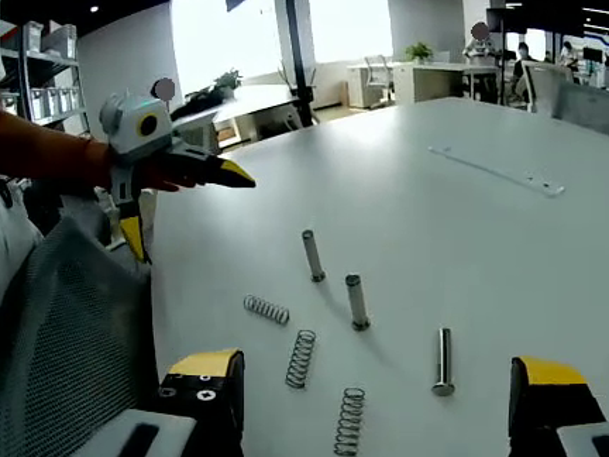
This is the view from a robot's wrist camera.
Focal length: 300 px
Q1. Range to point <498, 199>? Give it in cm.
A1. 37.6 cm

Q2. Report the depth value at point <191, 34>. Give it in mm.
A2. 3326 mm

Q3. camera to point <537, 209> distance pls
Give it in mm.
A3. 332 mm

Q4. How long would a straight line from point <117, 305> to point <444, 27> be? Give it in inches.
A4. 255.2 in

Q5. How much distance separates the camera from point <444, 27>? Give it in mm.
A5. 4462 mm

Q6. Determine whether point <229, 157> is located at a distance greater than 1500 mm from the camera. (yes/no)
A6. no

